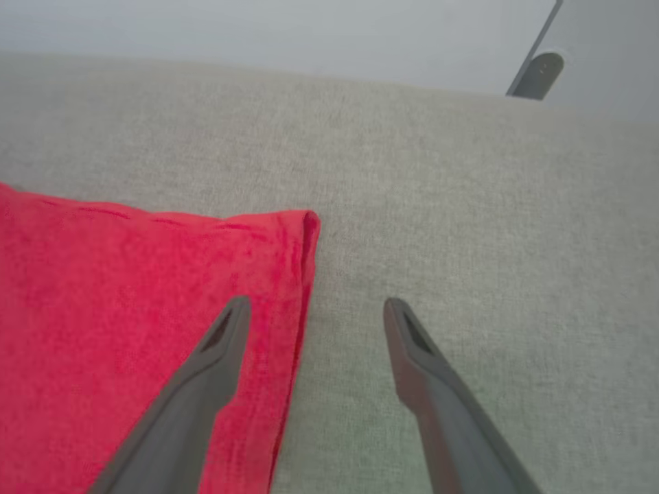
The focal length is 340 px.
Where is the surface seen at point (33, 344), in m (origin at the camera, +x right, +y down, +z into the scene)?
(-0.145, 0.047, 0.152)

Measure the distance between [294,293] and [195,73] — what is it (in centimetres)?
20.2

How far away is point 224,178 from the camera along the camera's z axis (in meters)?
0.203

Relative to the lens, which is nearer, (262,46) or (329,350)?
(329,350)

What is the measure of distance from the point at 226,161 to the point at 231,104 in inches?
2.20

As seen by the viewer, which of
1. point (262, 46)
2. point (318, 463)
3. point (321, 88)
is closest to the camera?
point (318, 463)

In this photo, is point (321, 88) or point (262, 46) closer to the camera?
point (321, 88)

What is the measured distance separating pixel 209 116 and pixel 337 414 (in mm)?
204

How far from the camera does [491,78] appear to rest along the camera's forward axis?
17.29 inches

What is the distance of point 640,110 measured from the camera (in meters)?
0.510

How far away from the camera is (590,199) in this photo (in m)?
0.212

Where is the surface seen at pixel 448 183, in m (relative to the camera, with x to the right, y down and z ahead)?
(0.071, -0.038, 0.210)

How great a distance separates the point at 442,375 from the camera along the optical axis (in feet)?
0.252

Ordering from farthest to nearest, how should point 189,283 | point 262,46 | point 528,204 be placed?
point 262,46 → point 528,204 → point 189,283

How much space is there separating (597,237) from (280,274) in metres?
0.181

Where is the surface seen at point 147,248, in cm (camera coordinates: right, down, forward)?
(-9.7, 0.0, 17.6)

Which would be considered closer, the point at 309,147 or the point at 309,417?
the point at 309,417

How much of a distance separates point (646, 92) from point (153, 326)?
666 millimetres

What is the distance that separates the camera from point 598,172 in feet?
0.739

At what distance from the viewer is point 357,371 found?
0.155 m

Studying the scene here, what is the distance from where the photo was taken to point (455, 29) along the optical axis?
1.293 feet

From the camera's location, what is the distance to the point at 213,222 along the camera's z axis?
184mm

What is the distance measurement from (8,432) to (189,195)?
14.4 cm
